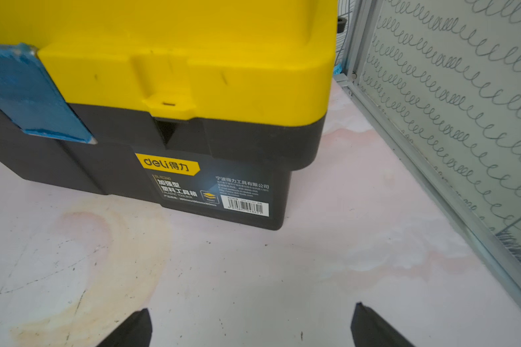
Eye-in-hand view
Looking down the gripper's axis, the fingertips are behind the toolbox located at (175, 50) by 57 mm.
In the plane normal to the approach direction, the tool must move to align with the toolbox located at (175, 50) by 35 mm to the left and 97 mm up.
